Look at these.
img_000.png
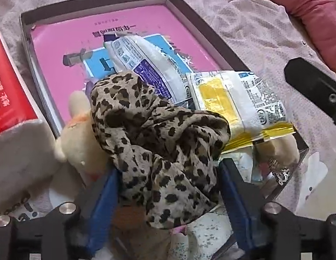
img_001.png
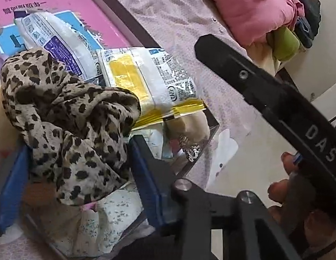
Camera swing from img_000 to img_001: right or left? right
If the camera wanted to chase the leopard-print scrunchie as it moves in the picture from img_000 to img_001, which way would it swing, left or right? left
